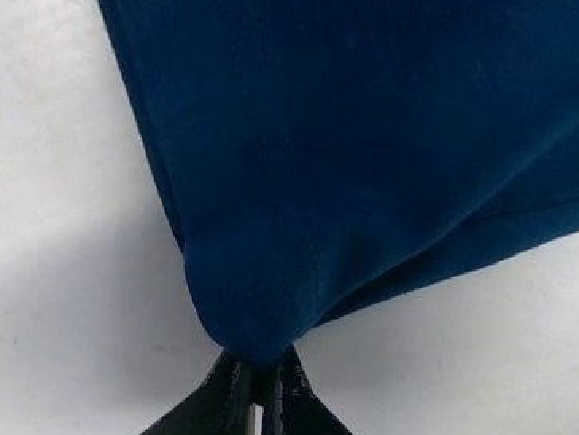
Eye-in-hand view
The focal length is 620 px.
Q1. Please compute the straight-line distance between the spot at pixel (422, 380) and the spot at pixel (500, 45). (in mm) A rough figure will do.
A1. 81 mm

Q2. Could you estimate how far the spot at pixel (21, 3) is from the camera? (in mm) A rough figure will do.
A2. 122 mm

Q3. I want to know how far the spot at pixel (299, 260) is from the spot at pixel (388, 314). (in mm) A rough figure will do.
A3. 25 mm

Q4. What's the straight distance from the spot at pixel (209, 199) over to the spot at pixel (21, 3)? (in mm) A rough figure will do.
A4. 54 mm

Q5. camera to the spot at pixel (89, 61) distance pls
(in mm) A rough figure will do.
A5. 127 mm

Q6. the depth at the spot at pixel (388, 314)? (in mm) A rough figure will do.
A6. 149 mm

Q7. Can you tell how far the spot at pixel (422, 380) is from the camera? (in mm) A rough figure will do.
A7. 156 mm

